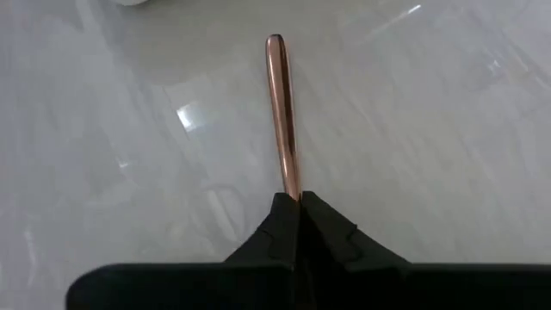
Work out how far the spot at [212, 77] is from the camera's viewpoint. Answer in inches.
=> It's 4.7 in away.
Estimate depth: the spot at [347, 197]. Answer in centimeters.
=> Looks like 10.5 cm.
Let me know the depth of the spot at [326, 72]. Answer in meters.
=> 0.118 m, roughly.
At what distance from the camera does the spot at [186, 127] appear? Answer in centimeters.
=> I'd say 11.4 cm.
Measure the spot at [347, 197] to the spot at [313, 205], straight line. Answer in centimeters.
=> approx 1.9 cm
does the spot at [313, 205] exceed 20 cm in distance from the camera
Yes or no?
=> no
